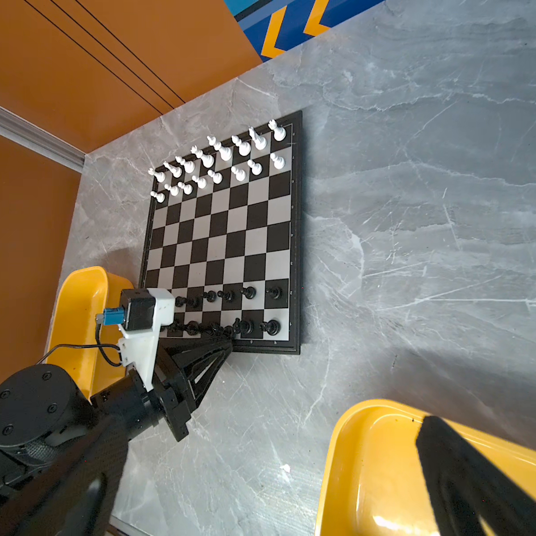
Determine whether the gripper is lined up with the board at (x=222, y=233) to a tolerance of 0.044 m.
no

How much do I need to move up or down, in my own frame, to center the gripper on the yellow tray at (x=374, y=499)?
down 0.238 m

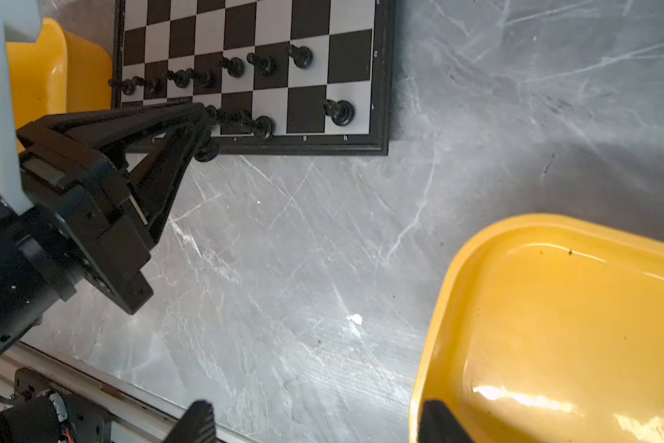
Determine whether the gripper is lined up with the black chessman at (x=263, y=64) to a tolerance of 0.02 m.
no

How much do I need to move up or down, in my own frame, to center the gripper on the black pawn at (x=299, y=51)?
up 0.037 m

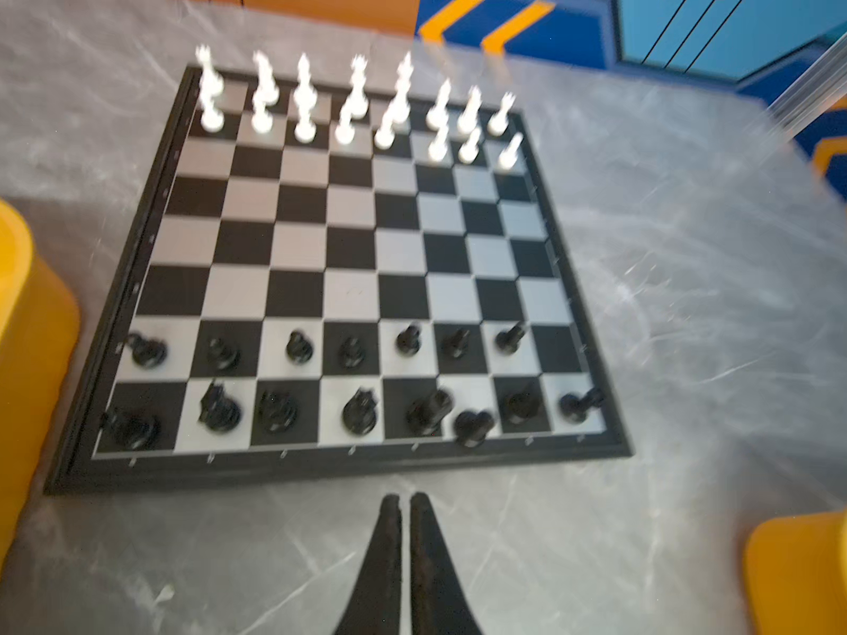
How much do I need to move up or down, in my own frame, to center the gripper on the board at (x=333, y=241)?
up 0.015 m

